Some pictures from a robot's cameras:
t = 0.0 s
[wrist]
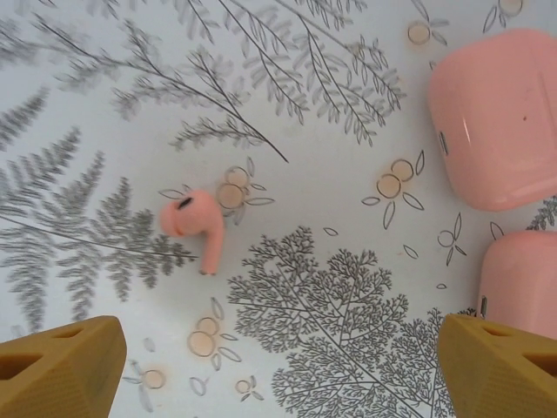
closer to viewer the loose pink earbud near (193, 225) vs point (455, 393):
point (455, 393)
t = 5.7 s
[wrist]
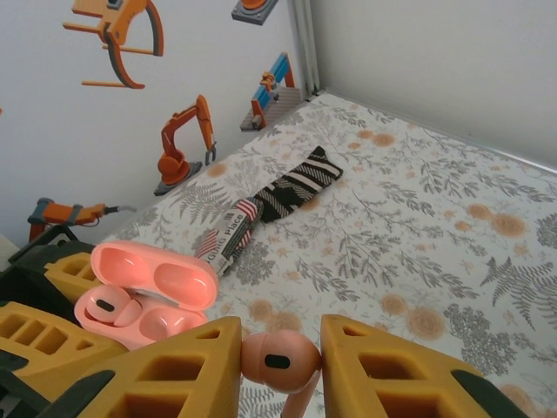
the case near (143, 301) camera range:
15.3 cm
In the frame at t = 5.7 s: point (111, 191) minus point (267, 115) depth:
-16.8 cm
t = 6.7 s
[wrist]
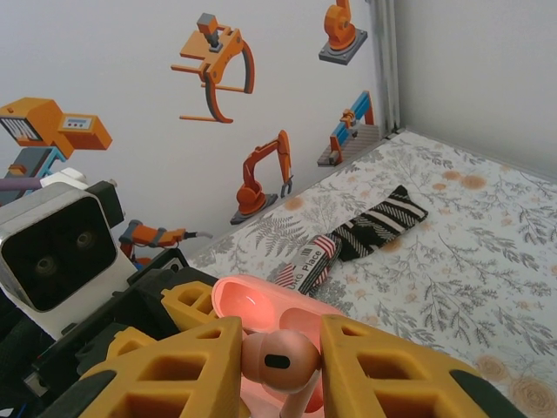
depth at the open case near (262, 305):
13.5 cm
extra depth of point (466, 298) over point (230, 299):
30.8 cm
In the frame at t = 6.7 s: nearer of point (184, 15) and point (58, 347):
point (58, 347)
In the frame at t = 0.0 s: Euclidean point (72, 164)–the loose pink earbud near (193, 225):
5.3 cm
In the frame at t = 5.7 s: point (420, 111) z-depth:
71.3 cm
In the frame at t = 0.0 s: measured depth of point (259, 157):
13.1 cm
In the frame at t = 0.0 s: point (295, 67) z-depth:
12.9 cm
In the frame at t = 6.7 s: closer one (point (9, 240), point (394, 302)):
point (9, 240)
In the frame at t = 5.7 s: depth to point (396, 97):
74.3 cm
